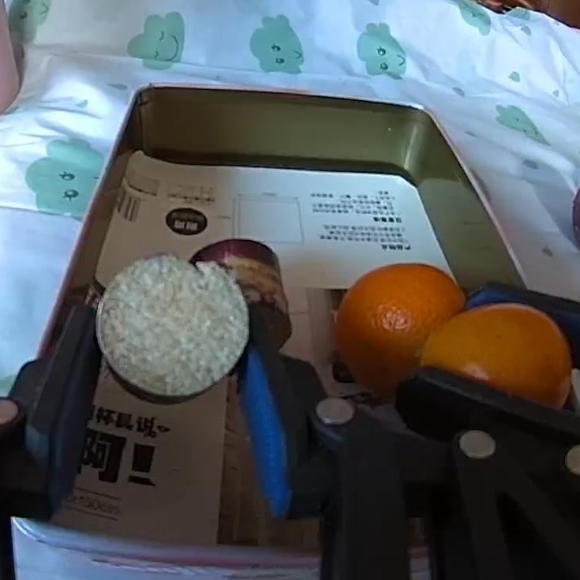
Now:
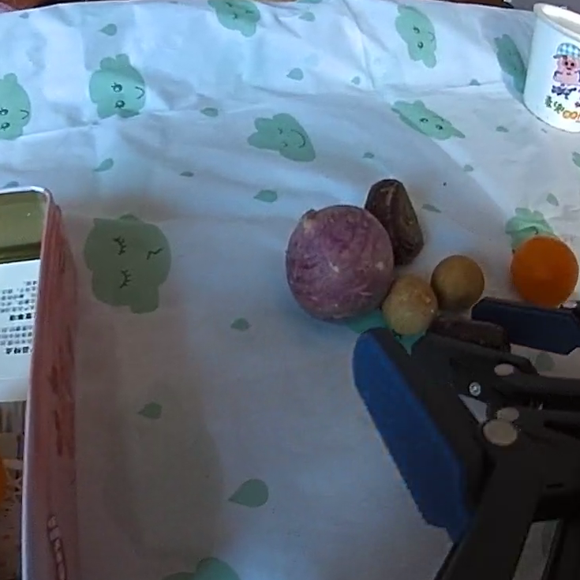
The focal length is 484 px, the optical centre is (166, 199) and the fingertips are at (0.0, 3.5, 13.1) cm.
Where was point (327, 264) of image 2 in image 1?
out of view
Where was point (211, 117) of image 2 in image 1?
[460, 96]
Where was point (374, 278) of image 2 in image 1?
out of view
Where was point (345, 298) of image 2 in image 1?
out of view
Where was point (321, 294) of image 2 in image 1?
out of view
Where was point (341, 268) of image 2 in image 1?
out of view
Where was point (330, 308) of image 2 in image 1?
out of view
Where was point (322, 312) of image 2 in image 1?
out of view
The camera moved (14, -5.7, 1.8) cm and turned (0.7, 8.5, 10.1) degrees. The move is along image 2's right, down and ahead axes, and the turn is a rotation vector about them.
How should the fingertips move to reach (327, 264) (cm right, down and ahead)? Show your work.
Same point in image 1: out of view, so can't triangulate
Depth ≈ 18.0 cm
Right of the camera ≈ 6.3 cm
Down from the camera ≈ 2.5 cm
From the fingertips = (right, down, depth) - fingertips = (6.3, 2.5, 18.0) - (0.0, 3.5, 13.1) = (6.3, -1.0, 4.9) cm
Would closing now pinch that exact spot? no
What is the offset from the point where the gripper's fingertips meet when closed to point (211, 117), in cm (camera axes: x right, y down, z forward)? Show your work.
Same point in image 1: (460, 96)
Lens distortion: too large to triangulate
Depth ≈ 35.2 cm
Right of the camera = (x - centre x) * depth / focal length = (211 - 166) * 35.2 / 484 = 3.3 cm
Down from the camera = (y - centre y) * depth / focal length = (117 - 199) * 35.2 / 484 = -6.0 cm
From the fingertips = (right, down, depth) - fingertips = (3.3, -6.0, 35.2) - (0.0, 3.5, 13.1) = (3.3, -9.5, 22.1) cm
Would closing now pinch that exact spot? no
